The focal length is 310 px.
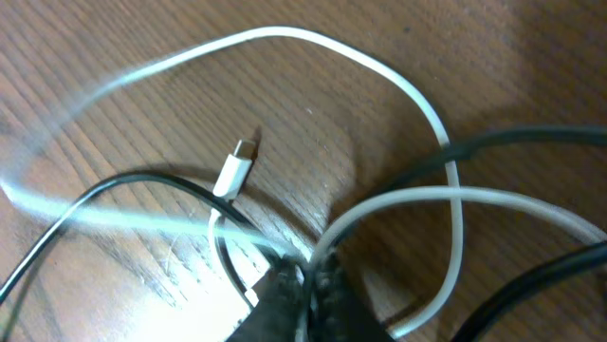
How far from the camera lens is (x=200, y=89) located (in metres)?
0.127

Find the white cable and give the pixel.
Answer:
[378,66]

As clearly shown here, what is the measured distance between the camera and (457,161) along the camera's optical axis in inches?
4.07

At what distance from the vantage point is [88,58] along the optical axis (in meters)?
0.140

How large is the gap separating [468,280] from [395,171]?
1.73 inches

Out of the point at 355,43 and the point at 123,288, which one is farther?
the point at 123,288

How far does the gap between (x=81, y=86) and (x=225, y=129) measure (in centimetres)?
7.7

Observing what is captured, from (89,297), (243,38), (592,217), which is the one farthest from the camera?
(89,297)

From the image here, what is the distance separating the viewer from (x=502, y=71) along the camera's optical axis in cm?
9.9

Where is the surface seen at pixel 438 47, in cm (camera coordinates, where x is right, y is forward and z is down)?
(4.7, 10.4, -4.2)

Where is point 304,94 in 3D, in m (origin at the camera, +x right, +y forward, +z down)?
(0.002, 0.116, -0.028)

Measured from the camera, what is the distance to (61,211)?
0.147m

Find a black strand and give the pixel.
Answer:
(142, 177)

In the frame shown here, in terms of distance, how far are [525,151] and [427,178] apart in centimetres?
3.1

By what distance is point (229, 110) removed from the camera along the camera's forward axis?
0.124m

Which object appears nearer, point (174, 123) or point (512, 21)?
point (512, 21)

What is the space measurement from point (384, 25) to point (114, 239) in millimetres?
145

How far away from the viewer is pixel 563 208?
9.6cm

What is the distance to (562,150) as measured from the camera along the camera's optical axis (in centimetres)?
9.6
